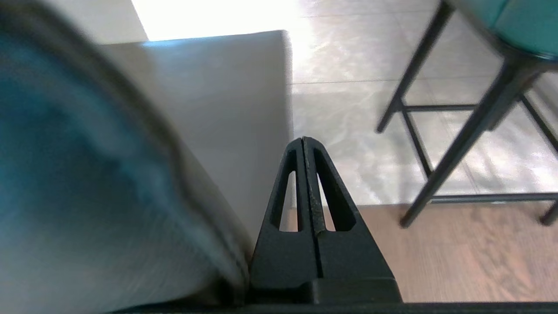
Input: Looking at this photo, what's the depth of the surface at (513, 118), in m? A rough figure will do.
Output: 1.07
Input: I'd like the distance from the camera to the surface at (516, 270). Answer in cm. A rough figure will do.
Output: 75
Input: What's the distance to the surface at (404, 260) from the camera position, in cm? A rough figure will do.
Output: 78
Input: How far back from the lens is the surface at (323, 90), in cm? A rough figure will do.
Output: 123
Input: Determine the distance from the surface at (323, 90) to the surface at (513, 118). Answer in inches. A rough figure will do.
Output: 29
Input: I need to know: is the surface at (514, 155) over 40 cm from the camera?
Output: yes
